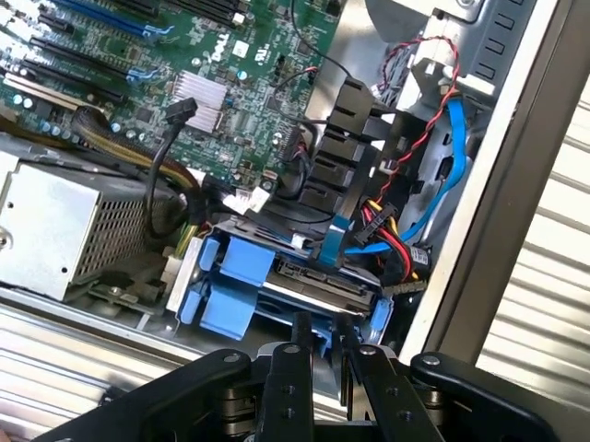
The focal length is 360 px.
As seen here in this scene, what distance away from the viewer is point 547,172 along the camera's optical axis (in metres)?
0.20

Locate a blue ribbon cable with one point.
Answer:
[457,152]

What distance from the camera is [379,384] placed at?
0.293 feet

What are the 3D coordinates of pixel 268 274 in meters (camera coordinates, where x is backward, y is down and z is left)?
(-0.211, 0.029, 0.015)

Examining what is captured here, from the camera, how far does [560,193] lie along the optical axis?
1.253 feet

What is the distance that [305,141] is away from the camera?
345 mm

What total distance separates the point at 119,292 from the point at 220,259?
0.07 m

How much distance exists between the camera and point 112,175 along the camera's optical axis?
0.28 metres

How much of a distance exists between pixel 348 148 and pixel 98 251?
0.594 feet

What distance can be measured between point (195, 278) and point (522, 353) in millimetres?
371

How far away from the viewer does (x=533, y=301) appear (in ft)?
1.28

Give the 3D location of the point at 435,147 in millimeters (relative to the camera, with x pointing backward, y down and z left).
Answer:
(-268, -57, -104)

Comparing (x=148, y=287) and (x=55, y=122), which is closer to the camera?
(x=148, y=287)

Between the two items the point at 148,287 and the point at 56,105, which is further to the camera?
the point at 56,105

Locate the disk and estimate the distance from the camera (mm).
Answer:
(317, 281), 216 mm

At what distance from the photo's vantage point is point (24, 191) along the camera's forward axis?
18.8cm

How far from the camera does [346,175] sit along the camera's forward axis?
10.64 inches

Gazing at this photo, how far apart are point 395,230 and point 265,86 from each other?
223 millimetres

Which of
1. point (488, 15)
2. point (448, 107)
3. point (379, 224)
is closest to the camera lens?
point (379, 224)
